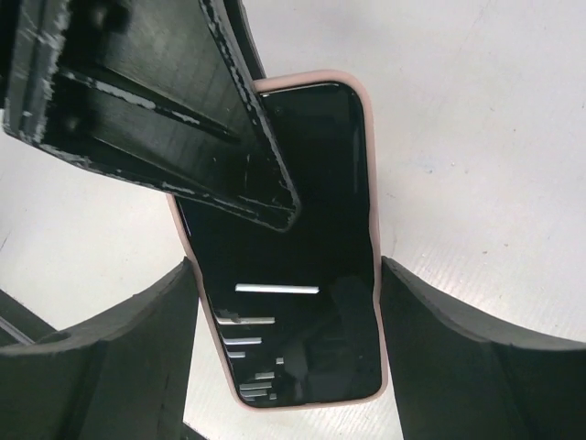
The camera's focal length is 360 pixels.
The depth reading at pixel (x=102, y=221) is 35.8 centimetres.
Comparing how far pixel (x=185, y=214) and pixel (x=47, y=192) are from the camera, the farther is pixel (x=47, y=192).
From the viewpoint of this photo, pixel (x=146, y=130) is 11.0 centimetres away.
